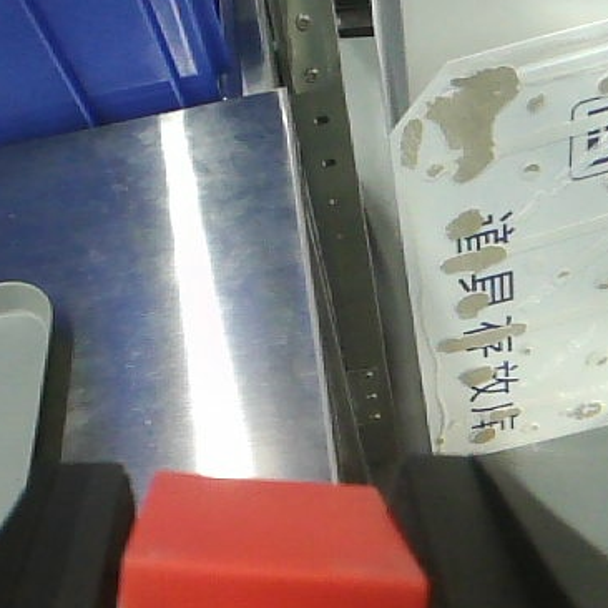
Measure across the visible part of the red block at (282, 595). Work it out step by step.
True size ≈ 3.2 cm
Edge pixels: (120, 595), (426, 595)
Size in pixels = 426 − 120 = 306 px
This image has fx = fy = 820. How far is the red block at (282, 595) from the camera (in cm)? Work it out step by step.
Depth = focal length × true size ÷ size in pixels = 820 × 3.2 ÷ 306 = 8.6 cm
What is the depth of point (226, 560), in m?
0.089
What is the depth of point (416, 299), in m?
0.983
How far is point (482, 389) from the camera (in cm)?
111.8
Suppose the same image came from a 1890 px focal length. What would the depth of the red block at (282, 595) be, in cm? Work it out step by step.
Depth = focal length × true size ÷ size in pixels = 1890 × 3.2 ÷ 306 = 19.8 cm
